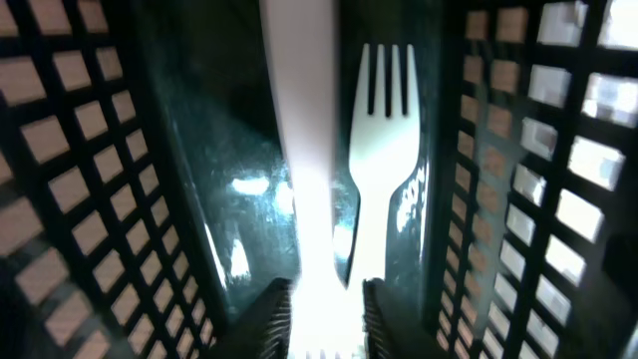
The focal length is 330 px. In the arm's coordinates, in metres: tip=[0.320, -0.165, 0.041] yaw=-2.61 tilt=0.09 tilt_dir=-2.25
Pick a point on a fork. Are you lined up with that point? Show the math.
Fork: pixel (384, 136)
Where the gripper would land: (310, 216)
Gap right in the picture ≈ 0.027 m
Gap up in the picture ≈ 0.035 m
Picture right, in the arm's axes = (cos(yaw), sin(yaw)) = (cos(-2.61), sin(-2.61)) = (-0.862, -0.507)
Picture up, in the arm's axes = (-sin(yaw), cos(yaw)) = (0.507, -0.862)
Move = gap right × picture right + gap up × picture up = 0.027 × (-0.862, -0.507) + 0.035 × (0.507, -0.862) = (-0.006, -0.044) m
Goal = tip + move = (0.320, -0.165) + (-0.006, -0.044) = (0.314, -0.209) m
Length of the move = √((-0.006)² + (-0.044)²) = 0.044 m
Lined up (within 0.02 m)? 0.044 ≥ 0.02, so no
